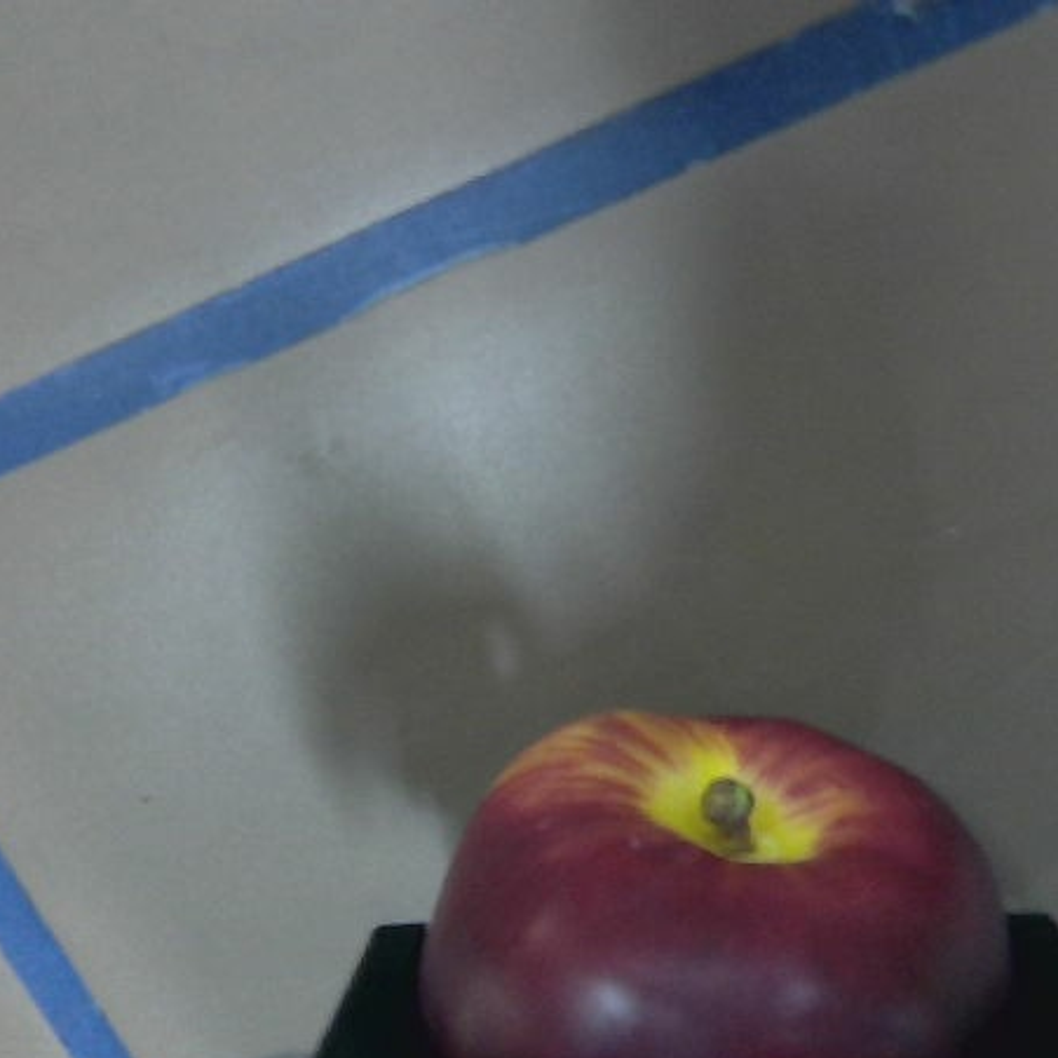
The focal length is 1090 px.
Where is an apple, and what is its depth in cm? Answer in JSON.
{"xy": [702, 920], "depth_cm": 11.6}
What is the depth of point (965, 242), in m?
0.142
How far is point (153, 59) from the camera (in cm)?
13.7
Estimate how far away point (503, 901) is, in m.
0.122
